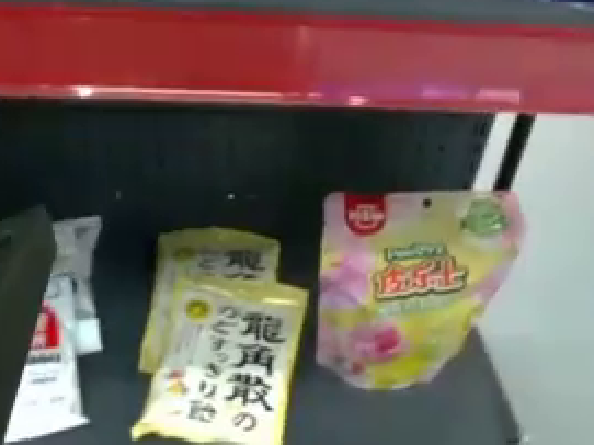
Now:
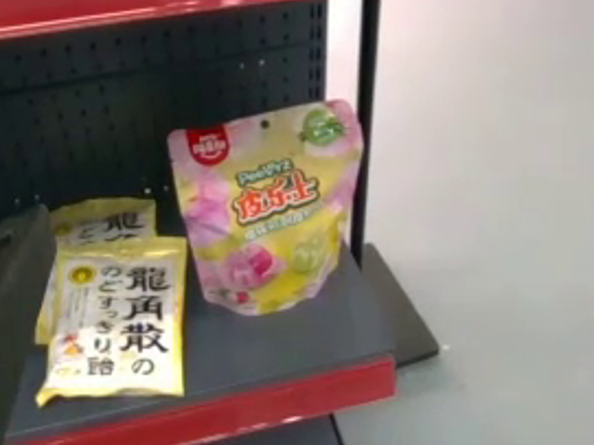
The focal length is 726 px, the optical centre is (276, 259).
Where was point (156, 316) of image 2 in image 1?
[266, 370]
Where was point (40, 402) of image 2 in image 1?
[134, 435]
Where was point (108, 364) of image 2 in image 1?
[210, 412]
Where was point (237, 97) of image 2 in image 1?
[388, 157]
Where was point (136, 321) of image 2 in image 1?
[246, 371]
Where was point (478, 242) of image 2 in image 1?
[581, 332]
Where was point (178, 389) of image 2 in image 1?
out of view
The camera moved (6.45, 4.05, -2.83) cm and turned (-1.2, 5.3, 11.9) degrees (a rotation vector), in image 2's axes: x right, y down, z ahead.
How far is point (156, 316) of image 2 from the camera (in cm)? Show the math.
Match in image 1: (266, 370)
Lens distortion: small
Without the rotation = (266, 370) rotated by (1.2, -5.3, -11.9) degrees = (221, 362)
Disparity in x = 221 - 156 = 65 px
Pixels from centre = 221 - 276 = -55 px
Depth = (focal length * move right - pixels from centre * move ahead) / disparity = (726 * 6.45 - (-55) * (-2.83)) / 65 = (4682.7 - 155.65) / 65 = 4527.05 / 65 = 69.6 cm
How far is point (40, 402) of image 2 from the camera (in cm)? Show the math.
Match in image 1: (134, 435)
Lens distortion: small
Without the rotation = (134, 435) rotated by (1.2, -5.3, -11.9) degrees = (103, 455)
Disparity in x = 103 - 40 = 63 px
Pixels from centre = 103 - 276 = -173 px
Depth = (focal length * move right - pixels from centre * move ahead) / disparity = (726 * 6.45 - (-173) * (-2.83)) / 63 = (4682.7 - 489.59) / 63 = 4193.11 / 63 = 66.6 cm
